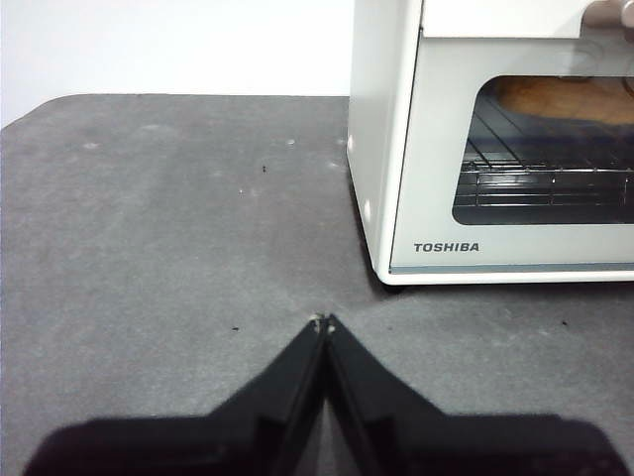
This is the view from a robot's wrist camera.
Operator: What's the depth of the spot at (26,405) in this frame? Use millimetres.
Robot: 234
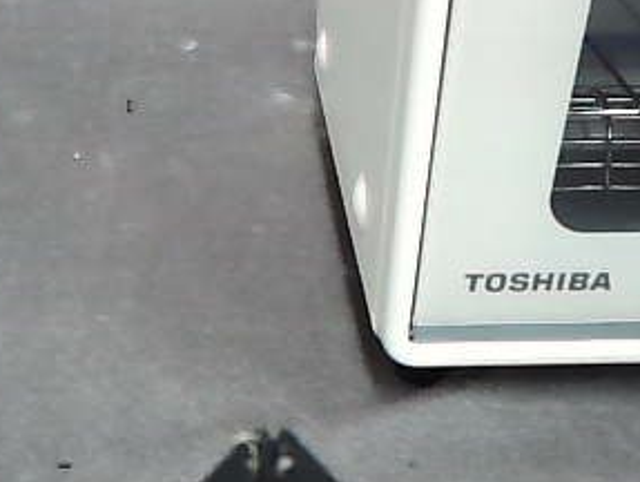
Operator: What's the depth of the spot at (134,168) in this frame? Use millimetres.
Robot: 425
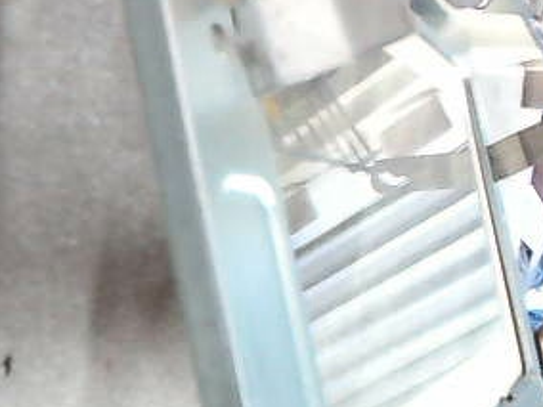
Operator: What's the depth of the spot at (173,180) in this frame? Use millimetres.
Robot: 123
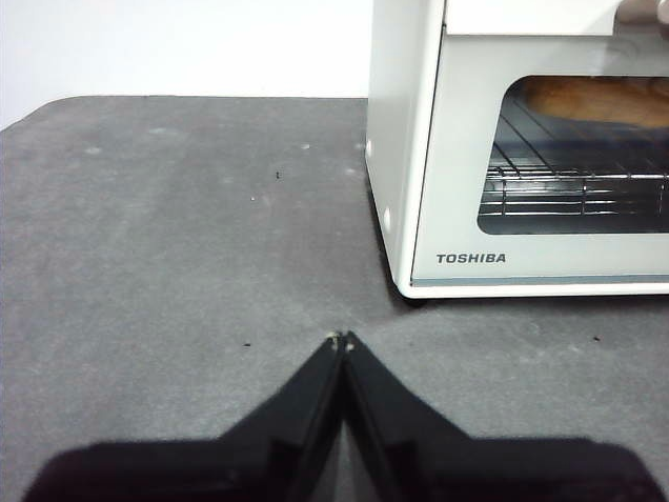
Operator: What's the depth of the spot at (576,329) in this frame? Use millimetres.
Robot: 296
